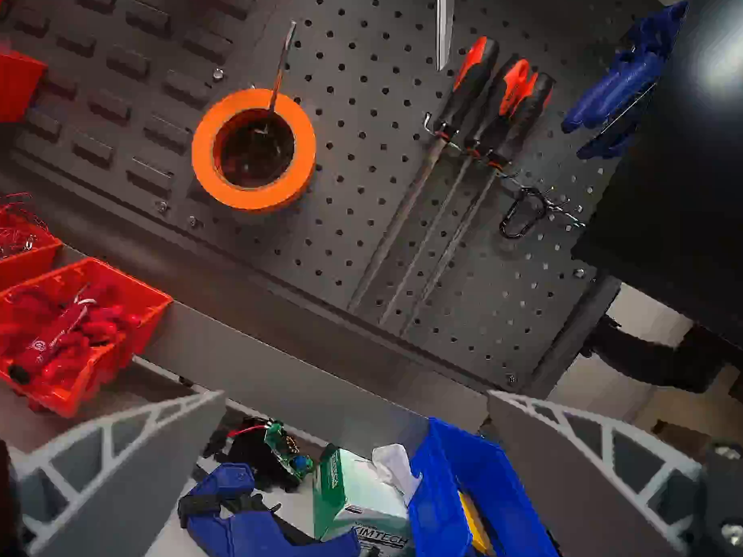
(1) Is the right half of the image free of the orange tape roll?
Solution: Yes.
(2) Which side of the image, left or right, is nearer to the orange tape roll?
Solution: Left.
(3) To move the pegboard near (133,15) closer to the middle of the picture, which way would it have to go, right or left?
Solution: Right.
